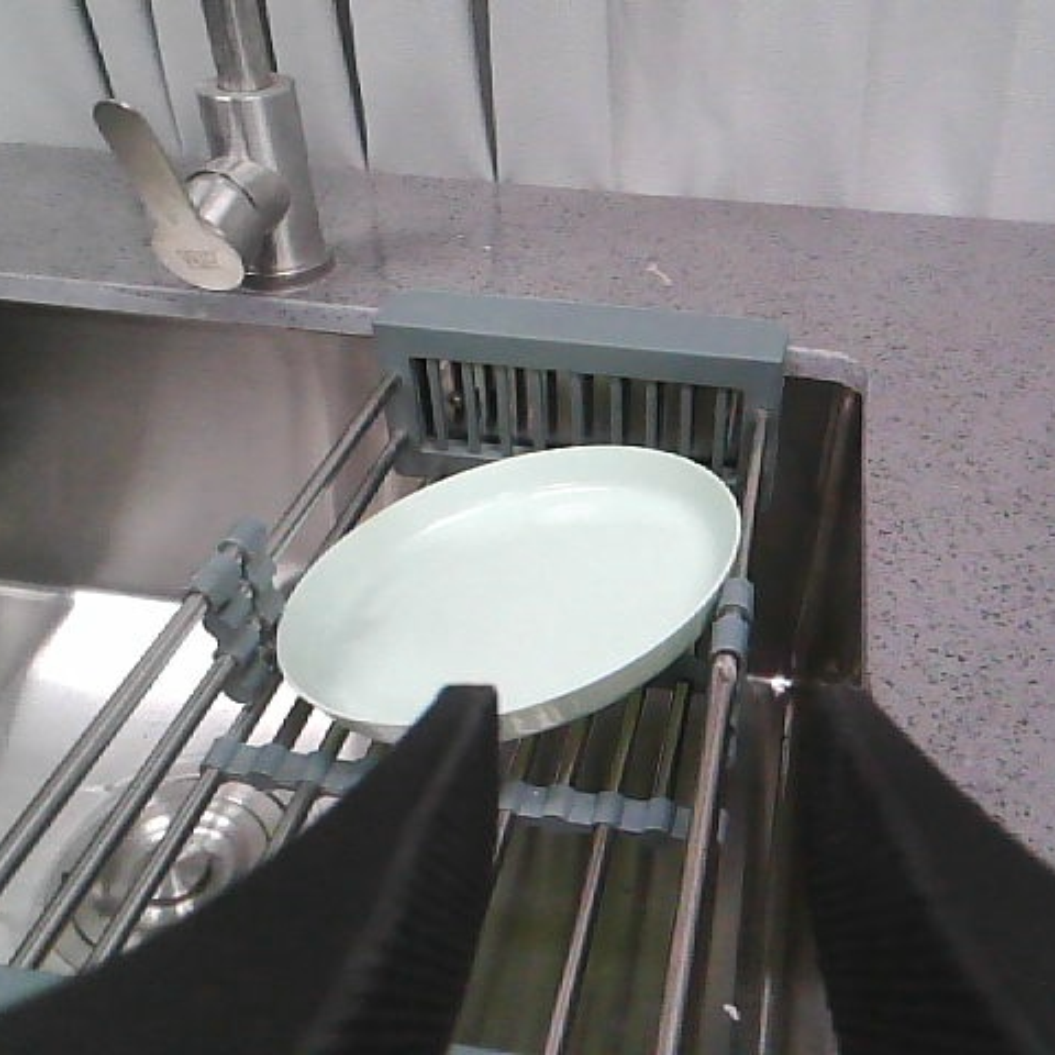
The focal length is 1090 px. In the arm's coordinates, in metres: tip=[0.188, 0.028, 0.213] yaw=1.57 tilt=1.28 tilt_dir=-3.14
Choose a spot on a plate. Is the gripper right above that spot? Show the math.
Plate: pixel (550, 576)
Where the gripper would land: below the picture
Gap right in the picture ≈ -0.042 m
Gap up in the picture ≈ 0.254 m
Picture right, in the arm's axes = (cos(yaw), sin(yaw)) = (cos(1.57), sin(1.57)) = (0.001, 1.000)
Picture up, in the arm's axes = (-sin(yaw), cos(yaw)) = (-1.000, 0.001)
Move = gap right × picture right + gap up × picture up = -0.042 × (0.001, 1.000) + 0.254 × (-1.000, 0.001) = (-0.254, -0.042) m
Goal = tip + move = (0.188, 0.028) + (-0.254, -0.042) = (-0.066, -0.014) m
Length of the move = √((-0.254)² + (-0.042)²) = 0.257 m
Lined up (within 0.02 m)? 0.257 ≥ 0.02, so no
